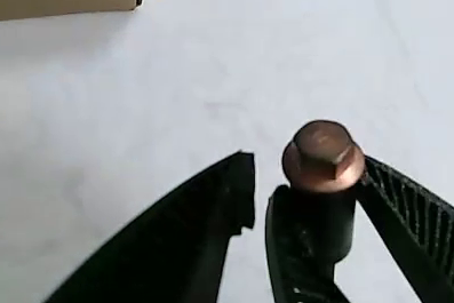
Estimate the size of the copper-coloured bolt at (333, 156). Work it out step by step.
Real size ≈ 1.9 cm
Opposite edges: (283, 156), (363, 156)
Size in pixels = 363 - 283 = 80 px
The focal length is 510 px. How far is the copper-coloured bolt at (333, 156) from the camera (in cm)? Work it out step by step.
Depth = focal length · real size / size in pixels = 510 · 1.9 / 80 = 12.1 cm
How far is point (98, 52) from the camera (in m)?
0.269
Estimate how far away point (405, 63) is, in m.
0.327
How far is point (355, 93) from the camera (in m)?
0.308
